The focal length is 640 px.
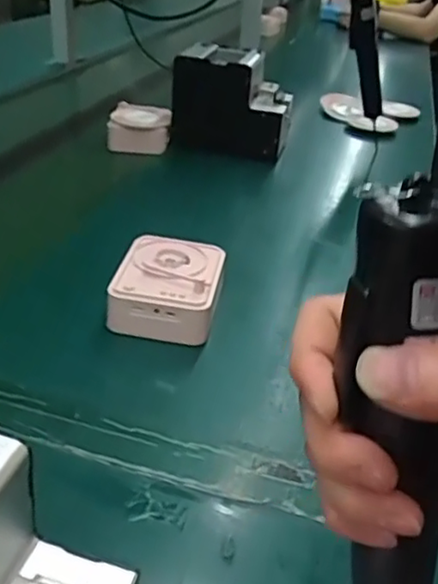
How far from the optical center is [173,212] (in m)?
1.02

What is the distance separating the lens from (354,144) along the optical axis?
117.1 cm

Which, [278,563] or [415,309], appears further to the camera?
[278,563]

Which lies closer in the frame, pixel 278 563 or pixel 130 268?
pixel 278 563

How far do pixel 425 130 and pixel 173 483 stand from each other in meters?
1.04

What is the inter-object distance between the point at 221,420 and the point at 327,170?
0.76m

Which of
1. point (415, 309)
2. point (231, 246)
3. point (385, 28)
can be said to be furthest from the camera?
point (385, 28)

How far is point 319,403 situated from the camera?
8.64 inches

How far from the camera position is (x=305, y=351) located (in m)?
0.23

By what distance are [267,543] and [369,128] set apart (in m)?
0.95

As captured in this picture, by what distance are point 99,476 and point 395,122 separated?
99.2 centimetres

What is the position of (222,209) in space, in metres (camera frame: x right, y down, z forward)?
(0.007, -0.131, 1.004)

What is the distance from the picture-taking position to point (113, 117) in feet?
3.39

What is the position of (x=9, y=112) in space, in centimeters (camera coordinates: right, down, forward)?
(-43.5, -37.2, 133.9)

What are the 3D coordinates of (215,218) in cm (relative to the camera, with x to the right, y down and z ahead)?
(-0.6, -11.6, 100.8)

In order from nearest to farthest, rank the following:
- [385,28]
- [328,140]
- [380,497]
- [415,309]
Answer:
[415,309] < [380,497] < [328,140] < [385,28]

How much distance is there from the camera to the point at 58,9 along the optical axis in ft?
4.80

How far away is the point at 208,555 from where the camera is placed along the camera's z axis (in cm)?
40.7

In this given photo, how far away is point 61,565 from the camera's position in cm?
30.5

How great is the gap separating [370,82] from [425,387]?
986mm

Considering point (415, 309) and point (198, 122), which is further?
point (198, 122)

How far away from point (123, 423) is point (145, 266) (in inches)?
6.68

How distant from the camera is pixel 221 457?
0.48 metres
